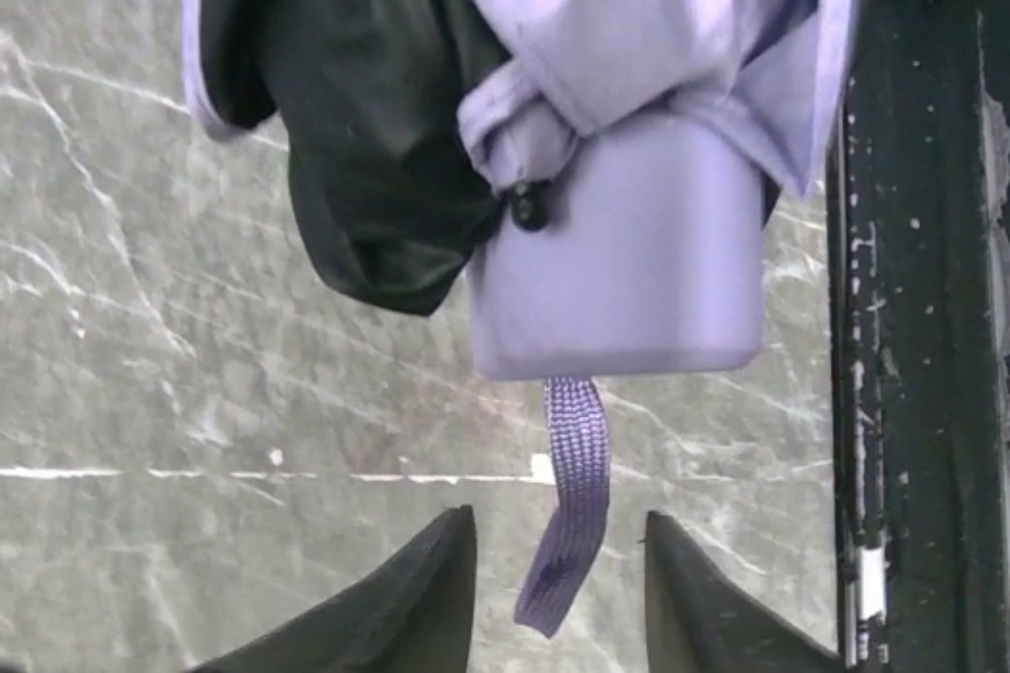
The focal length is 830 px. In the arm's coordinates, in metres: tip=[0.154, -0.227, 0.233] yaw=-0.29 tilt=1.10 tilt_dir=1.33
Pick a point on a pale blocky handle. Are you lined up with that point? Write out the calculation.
Pale blocky handle: at (618, 252)
Going straight down, the gripper lands at: (626, 575)
Offset right in the picture: about 0.014 m
Offset up in the picture: about 0.018 m
Picture right, in the arm's axes = (cos(yaw), sin(yaw)) = (cos(-0.29), sin(-0.29)) = (0.958, -0.286)
Picture up, in the arm's axes = (-sin(yaw), cos(yaw)) = (0.286, 0.958)
Move = offset right * picture right + offset up * picture up = 0.014 * (0.958, -0.286) + 0.018 * (0.286, 0.958) = (0.019, 0.013) m
Goal = tip + move = (0.154, -0.227) + (0.019, 0.013) = (0.173, -0.214) m
Distance to move = sqrt(0.019^2 + 0.013^2) = 0.023 m
Lined up (within 0.02 m)? 0.023 >= 0.02, so no
